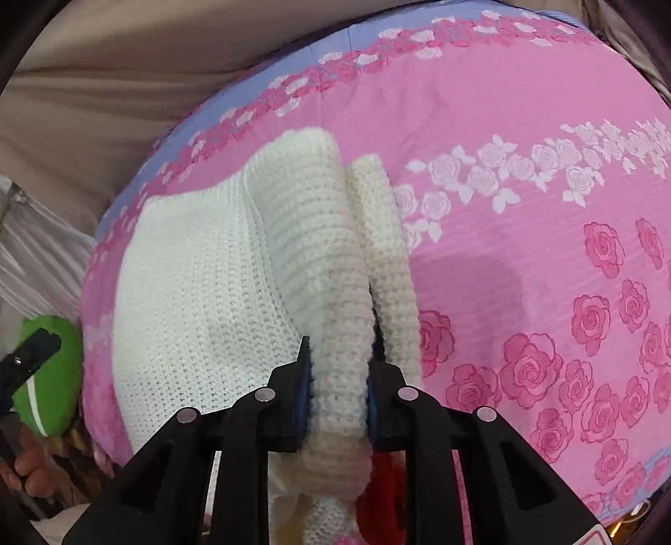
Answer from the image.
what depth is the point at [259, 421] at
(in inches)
About 2.6 in.
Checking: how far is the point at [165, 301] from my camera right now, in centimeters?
About 14.4 cm.
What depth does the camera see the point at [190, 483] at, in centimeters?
About 4.2 cm.
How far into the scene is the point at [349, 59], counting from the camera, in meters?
About 0.260 m.
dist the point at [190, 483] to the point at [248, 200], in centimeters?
About 15.3 cm.
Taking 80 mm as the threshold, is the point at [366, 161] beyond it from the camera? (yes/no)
Yes.
